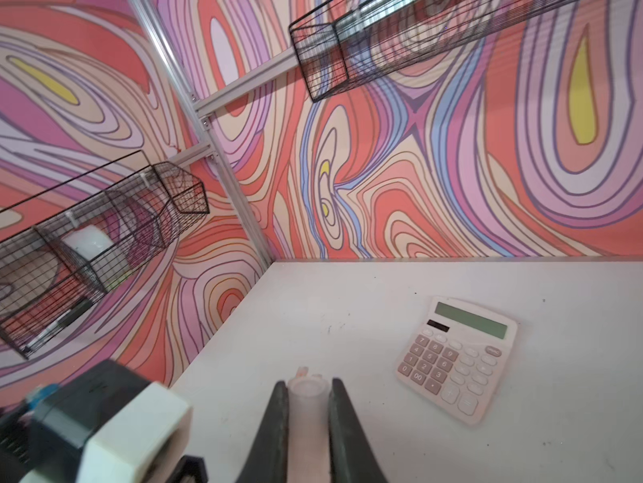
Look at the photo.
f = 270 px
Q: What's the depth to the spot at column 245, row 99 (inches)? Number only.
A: 25.4
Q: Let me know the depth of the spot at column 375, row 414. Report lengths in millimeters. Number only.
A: 387
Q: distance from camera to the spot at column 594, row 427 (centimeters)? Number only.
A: 30.7
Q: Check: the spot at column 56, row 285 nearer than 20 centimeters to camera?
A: no
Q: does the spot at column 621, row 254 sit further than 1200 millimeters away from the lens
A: no
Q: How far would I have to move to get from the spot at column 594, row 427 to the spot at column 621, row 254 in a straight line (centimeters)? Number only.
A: 31.9
